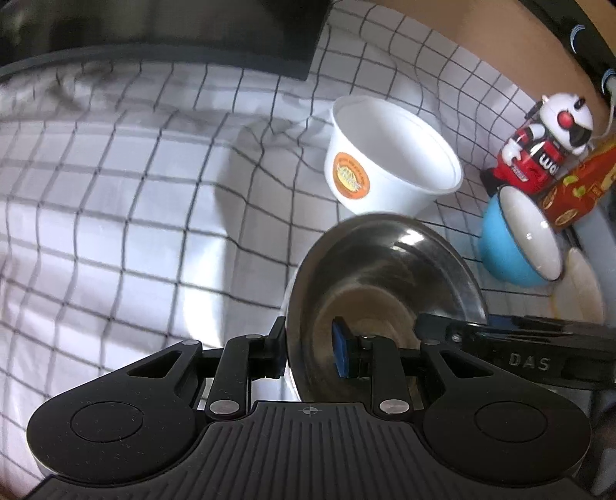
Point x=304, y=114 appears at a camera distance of 0.319 m.
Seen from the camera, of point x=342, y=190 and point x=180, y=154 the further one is point x=342, y=190.
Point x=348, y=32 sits 0.280 m from the camera.
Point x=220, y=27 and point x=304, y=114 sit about 0.153 m from each other.
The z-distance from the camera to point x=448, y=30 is 0.281 m.
